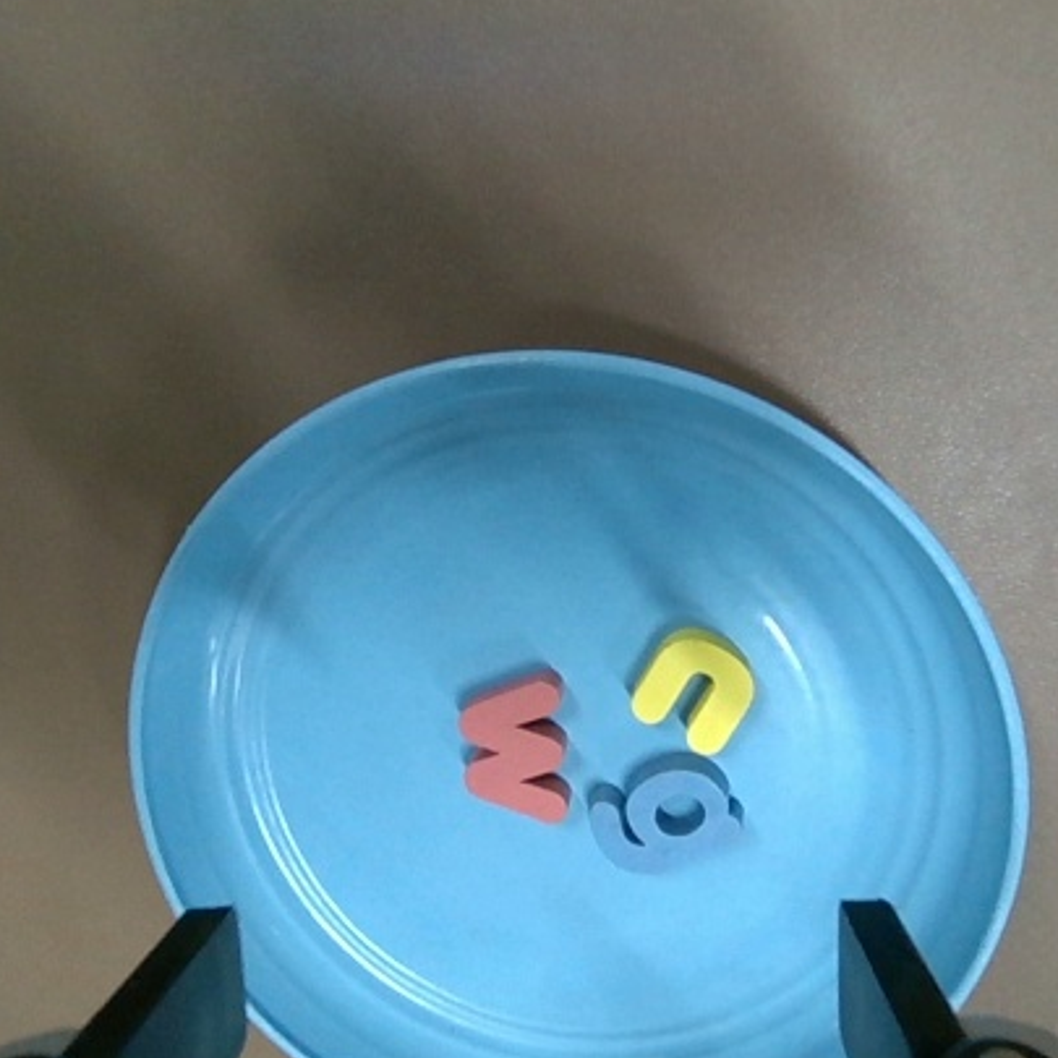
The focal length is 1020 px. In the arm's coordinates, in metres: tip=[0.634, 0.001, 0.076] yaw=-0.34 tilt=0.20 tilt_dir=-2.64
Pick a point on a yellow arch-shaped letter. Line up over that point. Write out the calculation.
Yellow arch-shaped letter: pixel (693, 654)
Where the gripper would land: (601, 724)
Error right in the image ≈ 0.021 m
Error up in the image ≈ 0.019 m
Image right, in the arm's axes = (cos(yaw), sin(yaw)) = (cos(-0.34), sin(-0.34)) = (0.943, -0.333)
Image up, in the arm's axes = (-sin(yaw), cos(yaw)) = (0.333, 0.943)
Move = error right · image right + error up · image up = 0.021 · (0.943, -0.333) + 0.019 · (0.333, 0.943) = (0.026, 0.011) m
New position = tip + move = (0.634, 0.001) + (0.026, 0.011) = (0.660, 0.012) m
Length of the move = √(0.026² + 0.011²) = 0.028 m
Lined up to begin with (within 0.02 m)? 0.028 ≥ 0.02, so no
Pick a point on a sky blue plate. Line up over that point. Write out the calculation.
Sky blue plate: pixel (474, 523)
Where the gripper would land: (601, 724)
Error right in the image ≈ -0.027 m
Error up in the image ≈ 0.047 m
Image right, in the arm's axes = (cos(yaw), sin(yaw)) = (cos(-0.34), sin(-0.34)) = (0.943, -0.333)
Image up, in the arm's axes = (-sin(yaw), cos(yaw)) = (0.333, 0.943)
Move = error right · image right + error up · image up = -0.027 · (0.943, -0.333) + 0.047 · (0.333, 0.943) = (-0.010, 0.053) m
New position = tip + move = (0.634, 0.001) + (-0.010, 0.053) = (0.624, 0.054) m
Length of the move = √((-0.010)² + 0.053²) = 0.054 m
Lined up to begin with (within 0.02 m)? 0.054 ≥ 0.02, so no
